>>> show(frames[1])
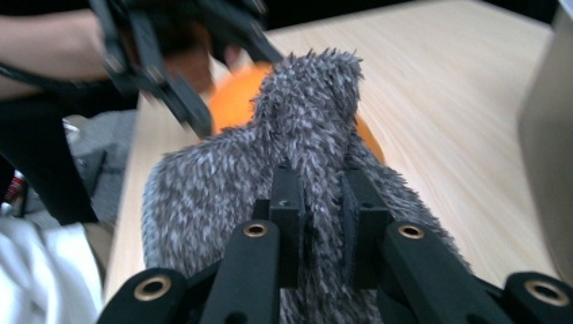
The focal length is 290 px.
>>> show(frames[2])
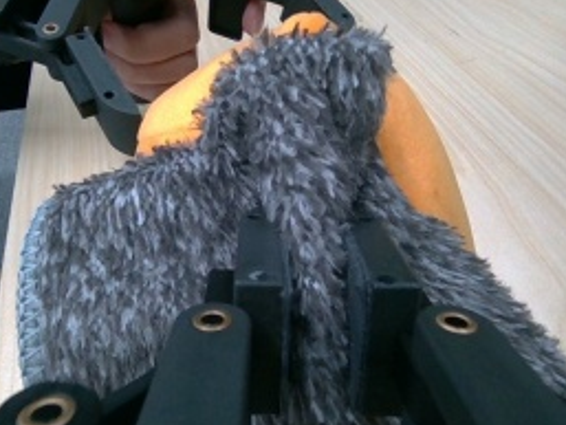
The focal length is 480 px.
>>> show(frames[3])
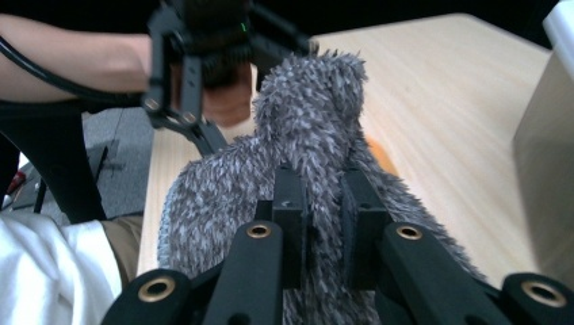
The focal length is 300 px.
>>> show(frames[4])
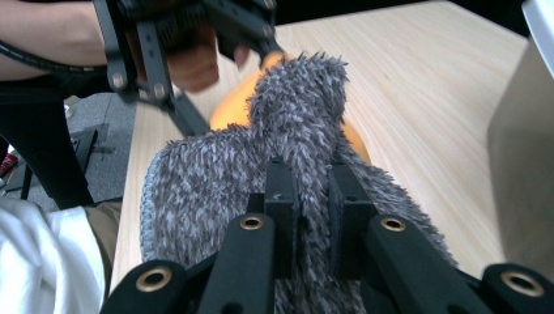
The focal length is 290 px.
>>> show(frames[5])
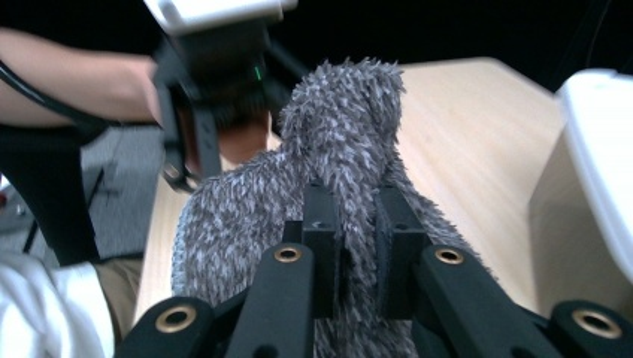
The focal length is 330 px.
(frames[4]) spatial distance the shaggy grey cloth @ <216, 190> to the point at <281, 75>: 0.050 meters
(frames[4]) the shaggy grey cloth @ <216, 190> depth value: 0.091 meters
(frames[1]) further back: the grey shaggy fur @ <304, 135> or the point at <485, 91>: the point at <485, 91>
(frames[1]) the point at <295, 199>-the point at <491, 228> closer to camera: the point at <295, 199>
